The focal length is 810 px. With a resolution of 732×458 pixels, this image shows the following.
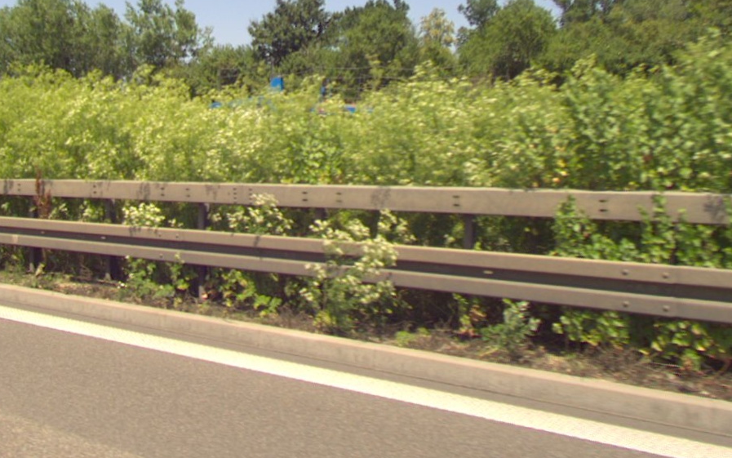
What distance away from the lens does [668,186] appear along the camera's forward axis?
17.9ft

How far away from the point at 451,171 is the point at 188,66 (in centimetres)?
3875

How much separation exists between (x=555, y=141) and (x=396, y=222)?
52.7 inches

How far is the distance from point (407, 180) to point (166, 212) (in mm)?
2547

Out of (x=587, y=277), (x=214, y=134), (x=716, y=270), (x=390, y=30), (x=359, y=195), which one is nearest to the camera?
(x=716, y=270)

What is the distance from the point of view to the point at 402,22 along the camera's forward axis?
3452 cm

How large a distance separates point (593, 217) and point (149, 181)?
3.93m

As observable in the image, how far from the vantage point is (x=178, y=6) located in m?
42.8

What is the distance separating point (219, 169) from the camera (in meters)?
7.30

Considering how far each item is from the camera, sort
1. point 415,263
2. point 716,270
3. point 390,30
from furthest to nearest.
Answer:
point 390,30 → point 415,263 → point 716,270

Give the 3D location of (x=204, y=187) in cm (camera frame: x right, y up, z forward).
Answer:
(-148, 36, 737)

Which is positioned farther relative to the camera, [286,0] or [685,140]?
[286,0]

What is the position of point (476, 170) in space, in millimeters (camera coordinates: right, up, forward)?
(824, 445, 6529)

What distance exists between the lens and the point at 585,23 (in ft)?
107

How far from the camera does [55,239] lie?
8.22m

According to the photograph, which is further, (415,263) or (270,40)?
(270,40)

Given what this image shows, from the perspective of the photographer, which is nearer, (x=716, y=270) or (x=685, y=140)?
(x=716, y=270)

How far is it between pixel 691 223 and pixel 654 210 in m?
0.21

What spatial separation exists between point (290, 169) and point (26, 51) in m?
46.8

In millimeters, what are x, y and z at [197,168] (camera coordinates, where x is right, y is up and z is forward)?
(-1606, 551, 7646)

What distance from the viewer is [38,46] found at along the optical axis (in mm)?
46800

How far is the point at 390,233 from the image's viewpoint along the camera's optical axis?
22.1 feet

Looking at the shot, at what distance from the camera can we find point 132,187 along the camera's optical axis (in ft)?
25.7
